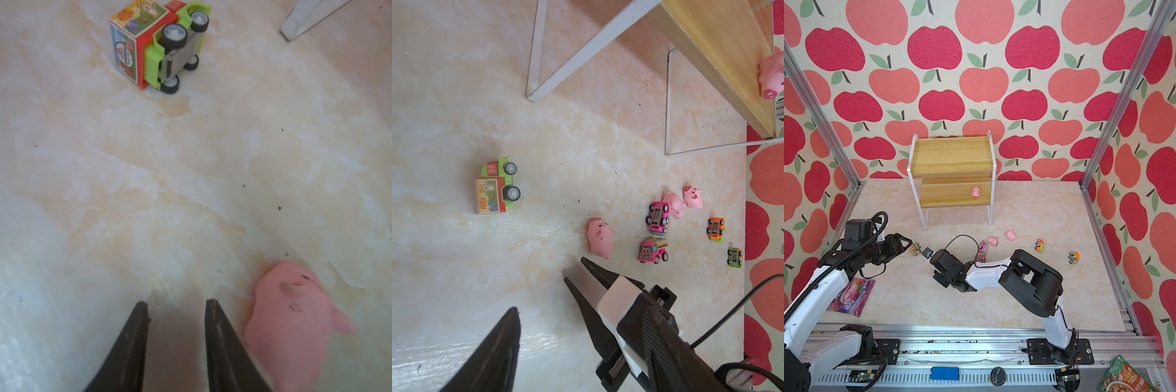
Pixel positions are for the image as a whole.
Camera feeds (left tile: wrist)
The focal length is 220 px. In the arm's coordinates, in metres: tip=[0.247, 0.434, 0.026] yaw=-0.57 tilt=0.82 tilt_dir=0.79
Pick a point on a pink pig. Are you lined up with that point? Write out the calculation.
Pink pig: at (298, 321)
Going straight down, the gripper lands at: (171, 310)
Offset right in the picture ≈ 0.049 m
Offset up in the picture ≈ -0.002 m
Picture right, in the arm's axes = (cos(yaw), sin(yaw)) = (cos(-0.57), sin(-0.57)) = (0.842, -0.540)
Picture up, in the arm's axes = (-sin(yaw), cos(yaw)) = (0.540, 0.842)
Move = offset right × picture right + offset up × picture up = 0.049 × (0.842, -0.540) + (-0.002) × (0.540, 0.842) = (0.040, -0.028) m
Goal = tip + move = (0.247, 0.434) + (0.040, -0.028) = (0.287, 0.406) m
Length of the move = √(0.040² + (-0.028)²) = 0.049 m
Lined up (within 0.02 m)? 0.049 ≥ 0.02, so no
